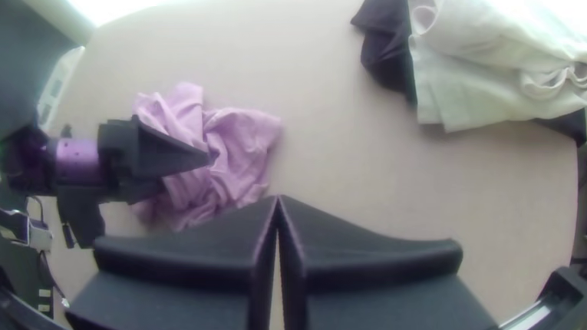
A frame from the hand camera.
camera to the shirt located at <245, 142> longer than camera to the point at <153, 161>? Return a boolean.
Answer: True
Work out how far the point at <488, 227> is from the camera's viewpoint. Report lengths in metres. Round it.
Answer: 0.21 m
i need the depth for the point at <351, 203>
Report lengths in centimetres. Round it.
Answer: 26 cm
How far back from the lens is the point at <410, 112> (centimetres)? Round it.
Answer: 26 cm
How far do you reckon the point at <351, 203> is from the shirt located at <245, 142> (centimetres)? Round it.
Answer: 13 cm
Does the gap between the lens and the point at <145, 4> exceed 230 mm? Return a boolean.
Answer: True
